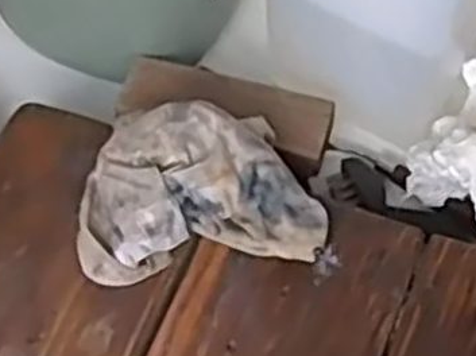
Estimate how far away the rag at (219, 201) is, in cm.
38.2
